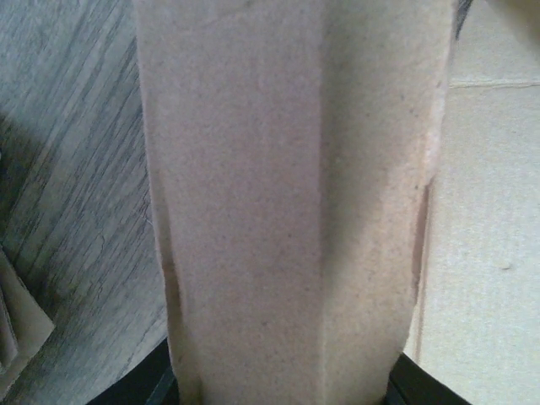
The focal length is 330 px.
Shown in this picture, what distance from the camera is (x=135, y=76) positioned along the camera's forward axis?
0.158 meters

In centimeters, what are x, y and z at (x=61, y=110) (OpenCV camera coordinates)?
(-10.9, -4.9, 16.8)

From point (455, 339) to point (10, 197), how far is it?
23.9 cm

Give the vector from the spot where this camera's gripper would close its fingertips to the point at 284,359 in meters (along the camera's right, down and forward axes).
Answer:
(0.001, -0.007, -0.036)

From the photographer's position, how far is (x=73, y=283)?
0.182m

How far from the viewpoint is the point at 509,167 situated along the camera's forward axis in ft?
0.434

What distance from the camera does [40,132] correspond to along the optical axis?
0.172m

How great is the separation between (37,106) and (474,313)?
0.235m

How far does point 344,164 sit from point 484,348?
14.2cm

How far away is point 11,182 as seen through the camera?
18.0 cm

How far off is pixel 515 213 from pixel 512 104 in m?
0.044

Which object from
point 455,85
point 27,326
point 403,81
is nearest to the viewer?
point 403,81

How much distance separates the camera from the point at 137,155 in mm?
164

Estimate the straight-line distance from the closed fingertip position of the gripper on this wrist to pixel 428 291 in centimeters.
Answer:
8.5

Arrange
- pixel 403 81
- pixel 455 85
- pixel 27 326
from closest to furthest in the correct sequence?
pixel 403 81 < pixel 455 85 < pixel 27 326

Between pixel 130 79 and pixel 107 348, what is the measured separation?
145 mm

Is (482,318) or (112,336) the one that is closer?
(482,318)

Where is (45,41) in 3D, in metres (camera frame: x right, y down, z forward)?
(-0.114, -0.082, 0.164)

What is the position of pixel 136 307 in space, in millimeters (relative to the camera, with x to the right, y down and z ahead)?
(-74, 55, 177)

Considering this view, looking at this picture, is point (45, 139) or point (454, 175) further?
point (45, 139)

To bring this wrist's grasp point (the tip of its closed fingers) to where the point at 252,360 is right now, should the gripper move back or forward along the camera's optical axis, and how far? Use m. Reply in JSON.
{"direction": "back", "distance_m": 0.035}

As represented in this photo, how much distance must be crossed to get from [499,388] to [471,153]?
4.15 inches

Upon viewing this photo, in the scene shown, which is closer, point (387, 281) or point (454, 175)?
point (387, 281)

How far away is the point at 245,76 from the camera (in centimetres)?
5.1

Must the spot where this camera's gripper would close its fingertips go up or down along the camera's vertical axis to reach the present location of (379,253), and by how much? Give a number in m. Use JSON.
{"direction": "up", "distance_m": 0.027}

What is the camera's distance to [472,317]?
0.144m

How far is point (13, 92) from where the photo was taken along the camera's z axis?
17.2 cm
